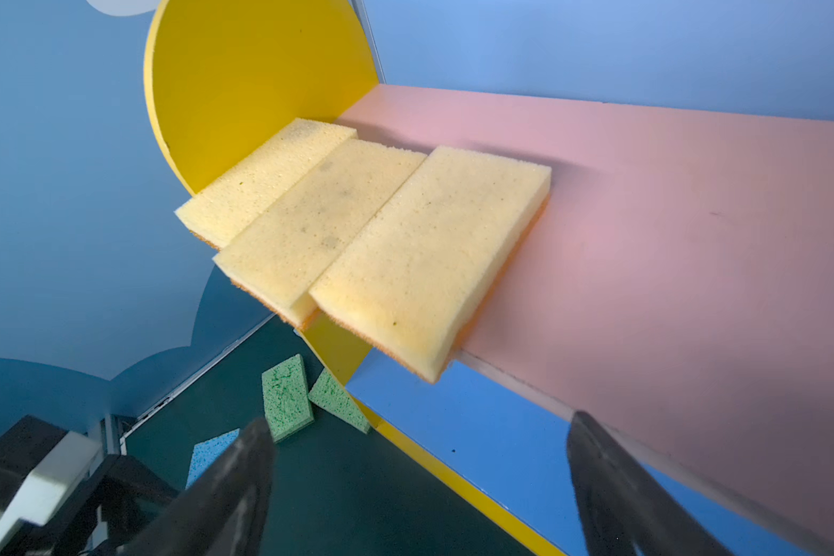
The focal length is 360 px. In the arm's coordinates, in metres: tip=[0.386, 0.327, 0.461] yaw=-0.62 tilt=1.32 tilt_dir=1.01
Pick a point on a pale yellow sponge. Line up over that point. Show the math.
Pale yellow sponge: at (404, 287)
Spot straight below the gripper: (436, 488)
Gap right in the picture ≈ -0.006 m
Gap up in the picture ≈ 0.064 m
Picture right, in the arm's axes = (cos(yaw), sin(yaw)) = (cos(-0.62), sin(-0.62)) = (0.814, -0.581)
Picture up, in the arm's axes = (-sin(yaw), cos(yaw)) = (0.581, 0.814)
Move = gap right × picture right + gap up × picture up = -0.006 × (0.814, -0.581) + 0.064 × (0.581, 0.814) = (0.032, 0.056) m
Target = tip + move = (0.386, 0.327) + (0.032, 0.056) = (0.418, 0.383) m
Length of the move = √(0.032² + 0.056²) = 0.064 m
Lined up to begin with (within 0.02 m)? 0.064 ≥ 0.02, so no
